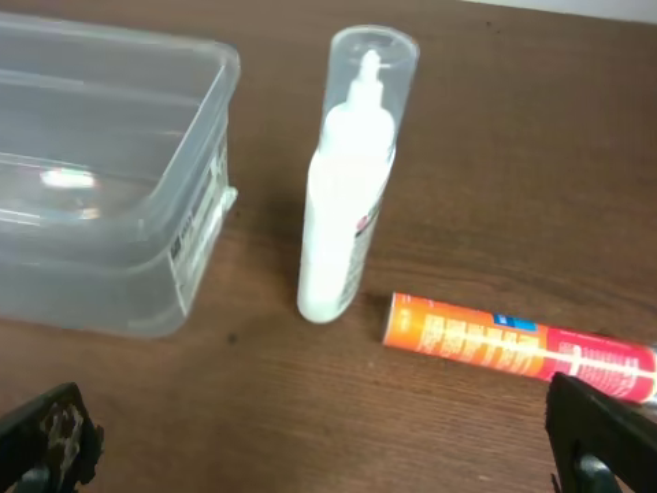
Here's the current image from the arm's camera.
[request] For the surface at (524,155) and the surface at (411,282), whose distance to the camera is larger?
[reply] The surface at (524,155)
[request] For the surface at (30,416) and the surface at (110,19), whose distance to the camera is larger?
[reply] The surface at (110,19)
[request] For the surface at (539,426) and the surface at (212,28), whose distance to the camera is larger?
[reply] The surface at (212,28)
